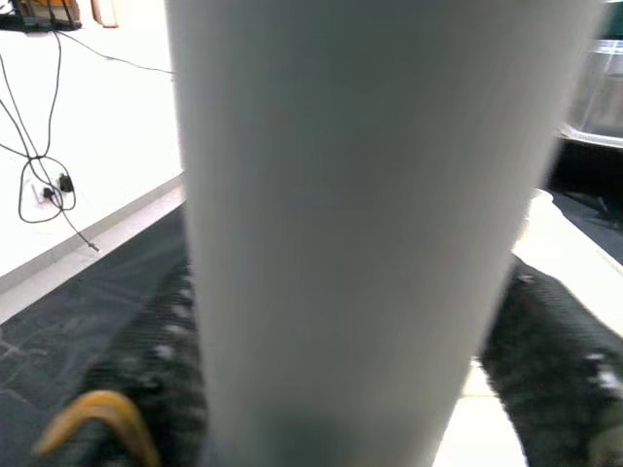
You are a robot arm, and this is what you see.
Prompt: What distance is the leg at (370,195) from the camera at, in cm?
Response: I'd say 4.8 cm.

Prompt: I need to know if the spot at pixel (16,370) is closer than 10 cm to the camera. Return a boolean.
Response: False

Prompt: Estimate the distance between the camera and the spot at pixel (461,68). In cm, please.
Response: The spot at pixel (461,68) sits about 4.2 cm away.

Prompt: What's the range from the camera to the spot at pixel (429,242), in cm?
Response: Estimated at 5.2 cm.

